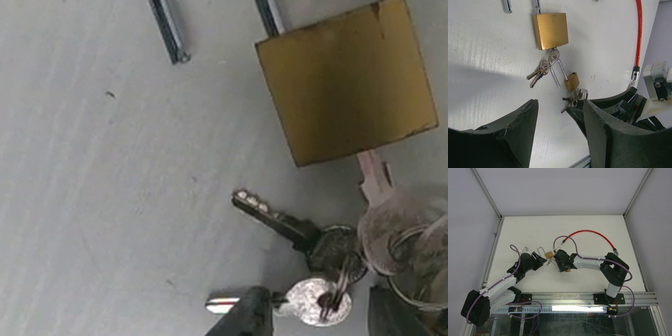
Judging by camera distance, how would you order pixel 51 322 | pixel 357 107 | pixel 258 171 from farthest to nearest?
pixel 51 322 → pixel 258 171 → pixel 357 107

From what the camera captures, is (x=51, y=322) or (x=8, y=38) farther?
(x=51, y=322)

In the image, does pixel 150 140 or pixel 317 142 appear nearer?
pixel 317 142

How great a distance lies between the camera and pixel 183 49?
13.7cm

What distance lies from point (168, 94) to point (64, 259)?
50mm

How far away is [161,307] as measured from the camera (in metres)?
0.159

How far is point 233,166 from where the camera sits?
0.143 meters

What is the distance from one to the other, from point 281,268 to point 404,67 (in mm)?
56

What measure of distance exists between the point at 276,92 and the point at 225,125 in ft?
0.066

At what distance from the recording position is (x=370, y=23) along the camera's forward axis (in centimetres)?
11.7

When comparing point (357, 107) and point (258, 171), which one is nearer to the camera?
point (357, 107)

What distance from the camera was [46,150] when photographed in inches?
6.01

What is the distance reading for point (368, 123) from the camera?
0.121 m

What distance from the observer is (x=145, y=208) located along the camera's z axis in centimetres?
15.1

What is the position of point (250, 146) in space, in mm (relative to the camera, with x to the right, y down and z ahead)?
(6, -5, 141)

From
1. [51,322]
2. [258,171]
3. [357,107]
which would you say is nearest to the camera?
[357,107]

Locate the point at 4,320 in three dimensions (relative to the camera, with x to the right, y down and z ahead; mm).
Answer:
(-55, 39, 170)

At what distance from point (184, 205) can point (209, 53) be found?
3.5cm

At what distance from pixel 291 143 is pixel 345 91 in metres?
0.015

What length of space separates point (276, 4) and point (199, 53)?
0.019m

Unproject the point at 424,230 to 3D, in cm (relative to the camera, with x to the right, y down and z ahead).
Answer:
(4.2, 1.3, 13.0)

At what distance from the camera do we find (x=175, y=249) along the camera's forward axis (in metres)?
0.153

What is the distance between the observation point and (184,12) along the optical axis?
0.136 meters
